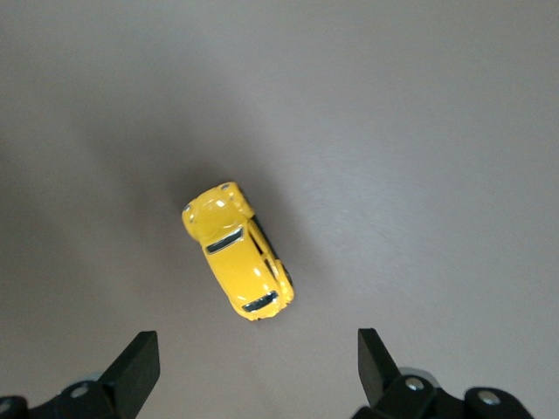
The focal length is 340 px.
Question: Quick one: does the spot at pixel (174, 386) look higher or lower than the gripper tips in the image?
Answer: In the image, the spot at pixel (174, 386) appears lower than the gripper tips.

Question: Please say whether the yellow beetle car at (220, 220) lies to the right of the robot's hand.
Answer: No.

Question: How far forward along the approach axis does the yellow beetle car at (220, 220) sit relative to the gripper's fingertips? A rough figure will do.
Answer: 0.06 meters more.

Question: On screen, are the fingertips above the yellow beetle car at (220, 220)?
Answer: No.

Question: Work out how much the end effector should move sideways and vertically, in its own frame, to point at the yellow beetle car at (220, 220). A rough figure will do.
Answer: You'd move 0.03 meters left and 0.05 meters up.

